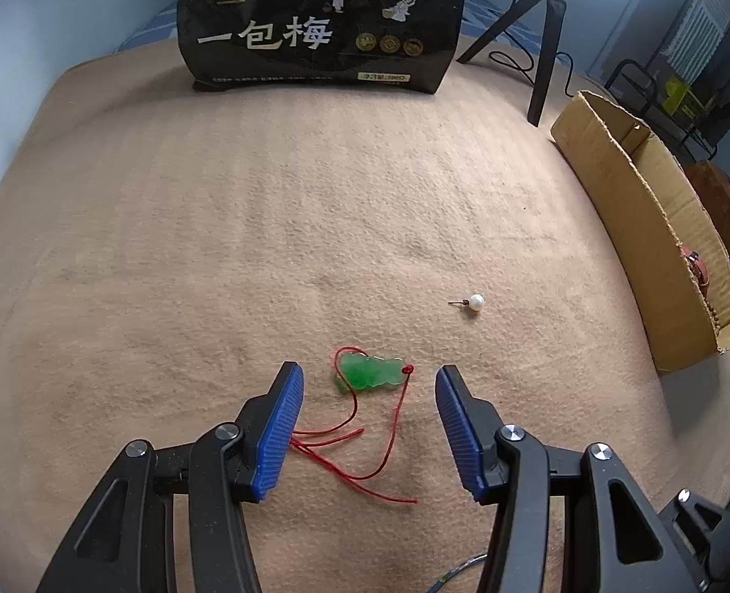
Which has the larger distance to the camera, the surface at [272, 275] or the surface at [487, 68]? surface at [487, 68]
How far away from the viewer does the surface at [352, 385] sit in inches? 5.4
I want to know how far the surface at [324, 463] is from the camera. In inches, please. 4.8
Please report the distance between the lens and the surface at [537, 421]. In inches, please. 5.5
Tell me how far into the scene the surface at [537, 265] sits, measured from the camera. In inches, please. 7.1
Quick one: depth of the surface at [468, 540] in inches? 4.5
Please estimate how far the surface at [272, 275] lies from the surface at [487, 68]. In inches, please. 15.1
